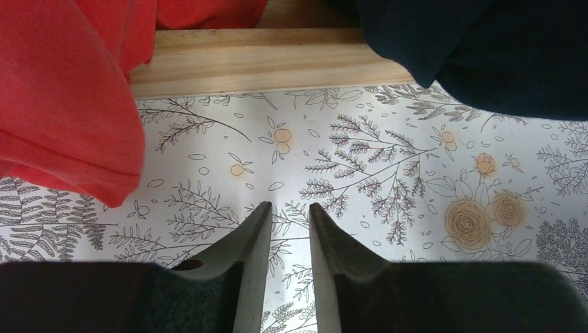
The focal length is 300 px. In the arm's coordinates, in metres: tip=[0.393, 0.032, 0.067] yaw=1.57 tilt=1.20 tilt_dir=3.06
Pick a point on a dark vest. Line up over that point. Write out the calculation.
Dark vest: at (485, 48)
Going straight down, the gripper lands at: (276, 224)
Offset right in the picture ~ 0.045 m
Offset up in the picture ~ 0.033 m
Picture right, in the arm's axes = (cos(yaw), sin(yaw)) = (cos(1.57), sin(1.57)) = (0.001, 1.000)
Picture up, in the arm's axes = (-sin(yaw), cos(yaw)) = (-1.000, 0.001)
Move = offset right * picture right + offset up * picture up = 0.045 * (0.001, 1.000) + 0.033 * (-1.000, 0.001) = (-0.033, 0.045) m
Goal = tip + move = (0.393, 0.032) + (-0.033, 0.045) = (0.360, 0.077) m
Length of the move = sqrt((-0.033)**2 + 0.045**2) = 0.056 m
Lined up before moving (within 0.02 m)? 0.056 >= 0.02, so no
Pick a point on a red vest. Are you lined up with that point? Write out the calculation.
Red vest: at (62, 90)
Going straight down, the gripper lands at: (276, 224)
Offset right in the picture ~ -0.079 m
Offset up in the picture ~ 0.021 m
Picture right, in the arm's axes = (cos(yaw), sin(yaw)) = (cos(1.57), sin(1.57)) = (0.001, 1.000)
Picture up, in the arm's axes = (-sin(yaw), cos(yaw)) = (-1.000, 0.001)
Move = offset right * picture right + offset up * picture up = -0.079 * (0.001, 1.000) + 0.021 * (-1.000, 0.001) = (-0.021, -0.079) m
Goal = tip + move = (0.393, 0.032) + (-0.021, -0.079) = (0.372, -0.047) m
Length of the move = sqrt((-0.021)**2 + (-0.079)**2) = 0.082 m
Lined up (within 0.02 m)? 0.082 >= 0.02, so no
